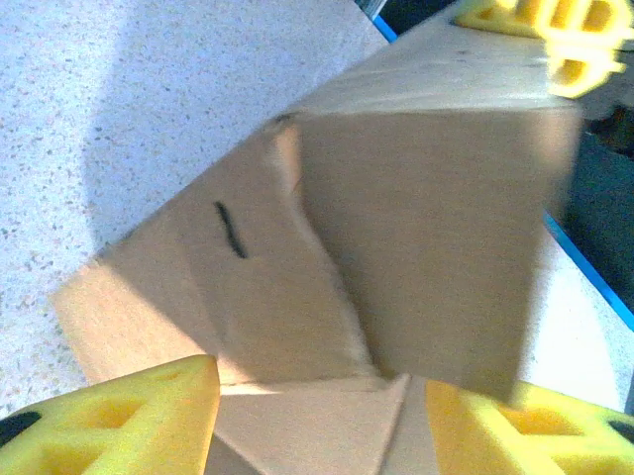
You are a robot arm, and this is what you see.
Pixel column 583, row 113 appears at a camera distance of 0.154 m.
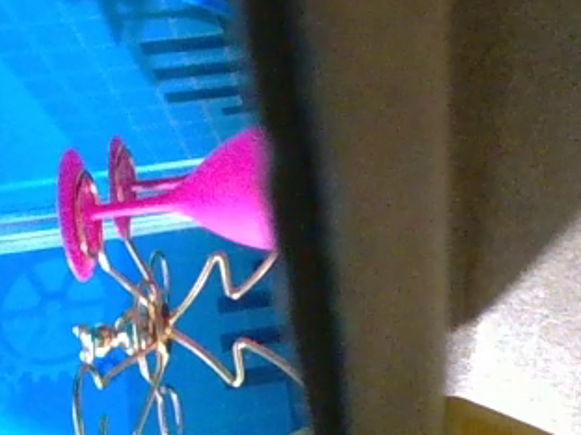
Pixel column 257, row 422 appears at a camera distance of 0.834 m.
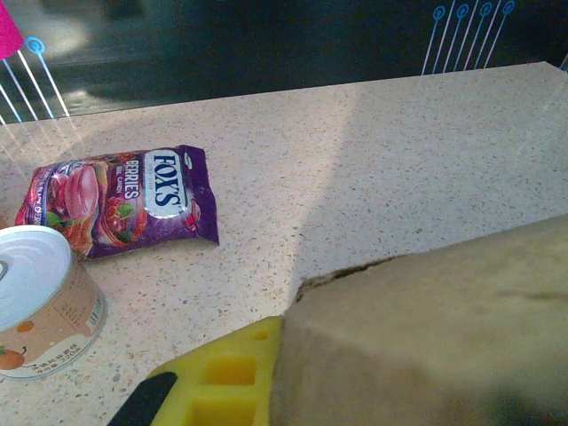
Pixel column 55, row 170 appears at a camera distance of 0.307 m.
